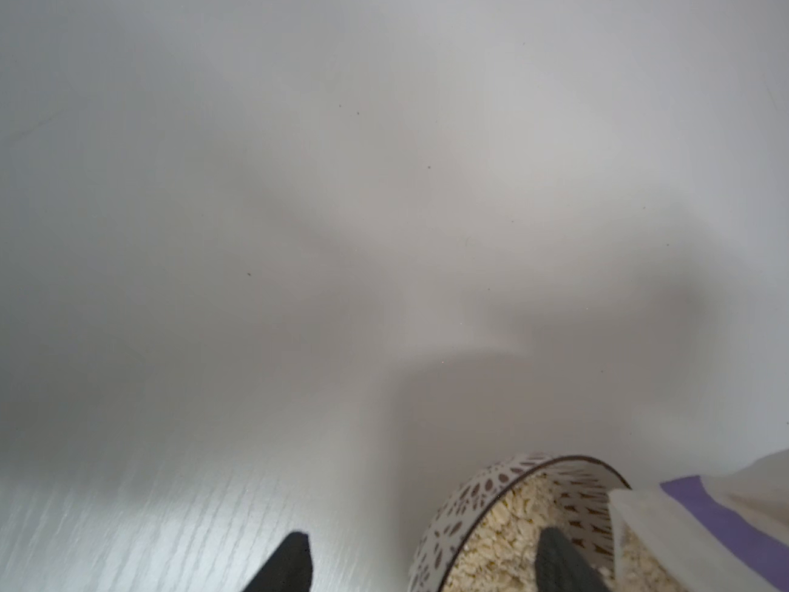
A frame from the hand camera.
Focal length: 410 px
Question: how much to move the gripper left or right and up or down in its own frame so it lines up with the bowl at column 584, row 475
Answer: Right: 6.2 cm, down: 4.2 cm.

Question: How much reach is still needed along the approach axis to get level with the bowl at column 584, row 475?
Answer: Approx. 5.5 cm.

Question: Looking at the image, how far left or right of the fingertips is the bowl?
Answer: Right: 6.2 cm.

